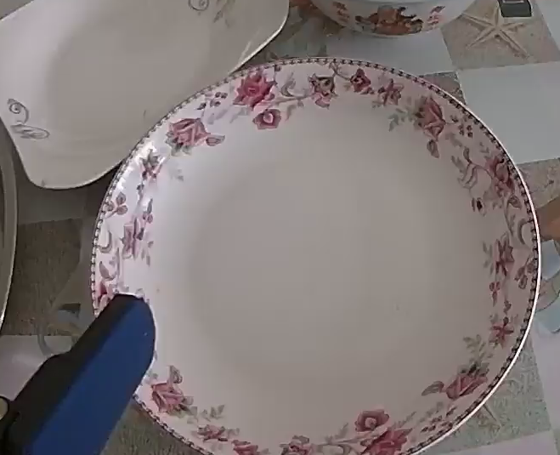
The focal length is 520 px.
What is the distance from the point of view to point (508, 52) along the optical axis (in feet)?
0.850

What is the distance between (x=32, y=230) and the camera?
0.260 m

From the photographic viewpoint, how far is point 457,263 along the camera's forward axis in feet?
0.689

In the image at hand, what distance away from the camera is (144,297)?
0.222 meters

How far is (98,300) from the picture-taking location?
204 mm

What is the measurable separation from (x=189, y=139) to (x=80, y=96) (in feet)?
0.311

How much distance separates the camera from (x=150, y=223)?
0.236 metres

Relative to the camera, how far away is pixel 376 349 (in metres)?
0.204

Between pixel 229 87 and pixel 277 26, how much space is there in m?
0.043

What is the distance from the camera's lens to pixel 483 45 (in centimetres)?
26.4

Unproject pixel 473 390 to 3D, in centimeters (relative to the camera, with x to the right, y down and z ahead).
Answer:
(6.5, 5.9, 16.9)

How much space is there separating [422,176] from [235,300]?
100mm

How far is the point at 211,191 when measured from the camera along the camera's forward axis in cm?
24.5

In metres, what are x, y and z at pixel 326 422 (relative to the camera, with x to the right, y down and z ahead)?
(0.016, 0.075, 0.190)

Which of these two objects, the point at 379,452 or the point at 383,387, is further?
the point at 383,387

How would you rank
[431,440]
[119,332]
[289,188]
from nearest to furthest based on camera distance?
[119,332]
[431,440]
[289,188]

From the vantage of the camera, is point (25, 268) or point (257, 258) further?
point (25, 268)

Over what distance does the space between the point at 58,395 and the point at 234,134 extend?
0.186 m

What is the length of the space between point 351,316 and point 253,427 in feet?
0.198

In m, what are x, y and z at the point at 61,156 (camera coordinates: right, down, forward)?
(-0.114, -0.032, 0.253)

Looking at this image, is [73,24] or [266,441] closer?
[266,441]

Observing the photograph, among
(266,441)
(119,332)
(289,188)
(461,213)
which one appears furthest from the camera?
(289,188)

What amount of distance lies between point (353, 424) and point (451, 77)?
0.597 feet
